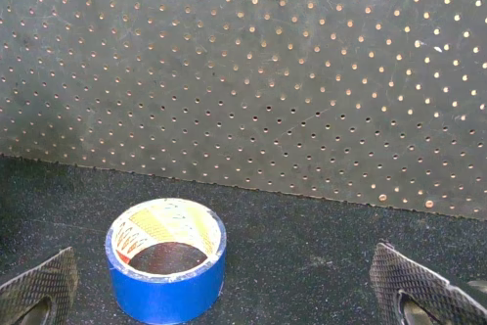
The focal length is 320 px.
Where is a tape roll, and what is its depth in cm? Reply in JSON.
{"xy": [166, 236], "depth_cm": 29.4}
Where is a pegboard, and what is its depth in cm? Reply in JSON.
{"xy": [340, 89], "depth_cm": 32.3}
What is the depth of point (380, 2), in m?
0.28
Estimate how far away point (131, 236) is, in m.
0.27
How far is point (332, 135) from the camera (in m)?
0.34
